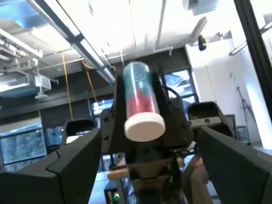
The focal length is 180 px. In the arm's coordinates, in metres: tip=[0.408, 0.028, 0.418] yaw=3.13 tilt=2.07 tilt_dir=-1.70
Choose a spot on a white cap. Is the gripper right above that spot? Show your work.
White cap: at (144, 126)
Spot straight below the gripper: (149, 136)
Error right in the image ≈ -0.001 m
Error up in the image ≈ 0.008 m
Image right, in the arm's axes = (cos(yaw), sin(yaw)) = (cos(3.13), sin(3.13)) = (-1.000, 0.012)
Image up, in the arm's axes = (-sin(yaw), cos(yaw)) = (-0.012, -1.000)
Move = error right × image right + error up × image up = -0.001 × (-1.000, 0.012) + 0.008 × (-0.012, -1.000) = (0.001, -0.008) m
Goal = tip + move = (0.408, 0.028) + (0.001, -0.008) = (0.409, 0.020) m
Length of the move = √(0.001² + (-0.008)²) = 0.008 m
Lined up (within 0.02 m)? 0.008 < 0.02, so yes
